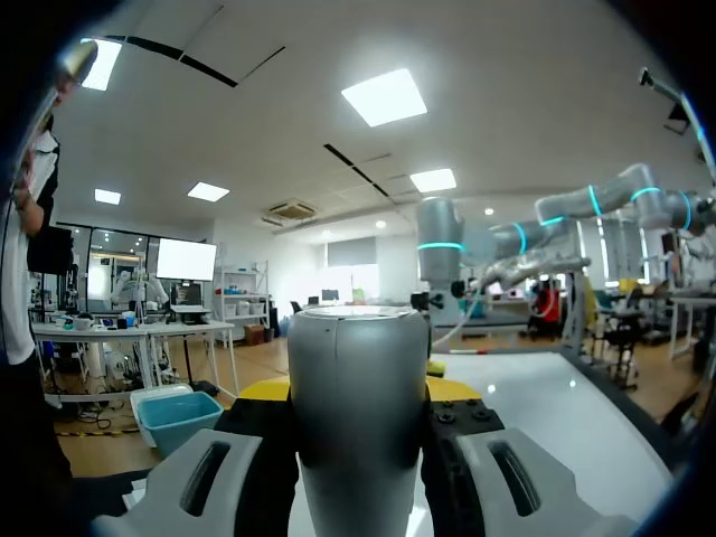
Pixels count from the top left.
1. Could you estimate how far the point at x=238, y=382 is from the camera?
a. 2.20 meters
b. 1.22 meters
a. 2.20 meters
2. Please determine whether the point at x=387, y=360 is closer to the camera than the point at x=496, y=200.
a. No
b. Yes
b. Yes
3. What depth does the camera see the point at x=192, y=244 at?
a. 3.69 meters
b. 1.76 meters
b. 1.76 meters
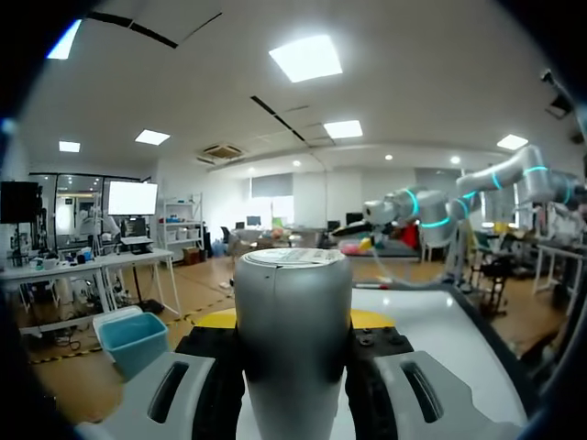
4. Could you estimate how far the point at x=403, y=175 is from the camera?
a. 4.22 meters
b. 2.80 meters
a. 4.22 meters
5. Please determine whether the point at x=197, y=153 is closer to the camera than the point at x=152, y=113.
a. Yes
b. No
b. No
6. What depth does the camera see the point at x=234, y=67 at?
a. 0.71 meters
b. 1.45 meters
b. 1.45 meters
